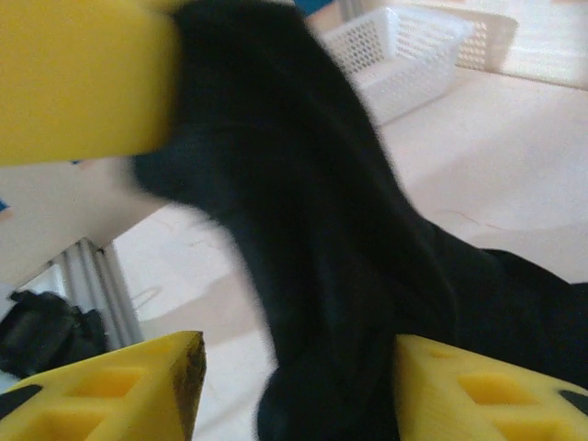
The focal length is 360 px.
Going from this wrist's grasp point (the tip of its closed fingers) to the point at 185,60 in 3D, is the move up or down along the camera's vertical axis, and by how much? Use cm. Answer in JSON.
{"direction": "up", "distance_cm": 5.4}

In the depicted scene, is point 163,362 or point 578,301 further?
point 578,301

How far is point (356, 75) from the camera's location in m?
0.751

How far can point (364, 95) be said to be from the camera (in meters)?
0.527

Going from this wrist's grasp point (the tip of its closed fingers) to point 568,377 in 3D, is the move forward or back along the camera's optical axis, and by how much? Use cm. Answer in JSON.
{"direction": "forward", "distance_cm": 15.7}

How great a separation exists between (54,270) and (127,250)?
15.7 centimetres

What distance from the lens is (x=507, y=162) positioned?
47.4 cm

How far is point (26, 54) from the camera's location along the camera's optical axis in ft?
0.114

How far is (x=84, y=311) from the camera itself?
54.5cm

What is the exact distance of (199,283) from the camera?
50.8 cm

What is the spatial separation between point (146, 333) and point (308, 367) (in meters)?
0.463

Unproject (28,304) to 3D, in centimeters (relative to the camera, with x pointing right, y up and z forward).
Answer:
(-27.5, -8.8, 37.3)

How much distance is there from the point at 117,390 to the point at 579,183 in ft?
1.672

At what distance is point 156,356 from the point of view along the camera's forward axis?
0.076 m

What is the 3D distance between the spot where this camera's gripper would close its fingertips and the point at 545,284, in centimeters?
30.4

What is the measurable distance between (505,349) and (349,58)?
2.087 feet

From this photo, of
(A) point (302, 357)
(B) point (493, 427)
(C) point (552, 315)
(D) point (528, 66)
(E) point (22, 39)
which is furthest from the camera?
(D) point (528, 66)

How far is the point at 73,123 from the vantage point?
0.038 m

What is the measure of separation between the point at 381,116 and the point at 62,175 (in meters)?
0.557

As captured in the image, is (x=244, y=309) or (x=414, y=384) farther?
(x=244, y=309)

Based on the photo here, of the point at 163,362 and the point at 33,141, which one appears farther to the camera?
the point at 163,362

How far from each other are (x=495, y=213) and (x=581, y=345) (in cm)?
19.5

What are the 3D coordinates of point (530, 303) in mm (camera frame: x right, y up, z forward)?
(199, -69, 298)

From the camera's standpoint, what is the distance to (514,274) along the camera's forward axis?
32.6cm

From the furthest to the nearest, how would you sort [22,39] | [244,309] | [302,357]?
[244,309], [302,357], [22,39]

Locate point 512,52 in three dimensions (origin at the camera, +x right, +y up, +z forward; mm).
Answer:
(355, 271, 576)

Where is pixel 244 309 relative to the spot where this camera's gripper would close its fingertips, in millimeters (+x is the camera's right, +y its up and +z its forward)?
(-61, -77, 358)
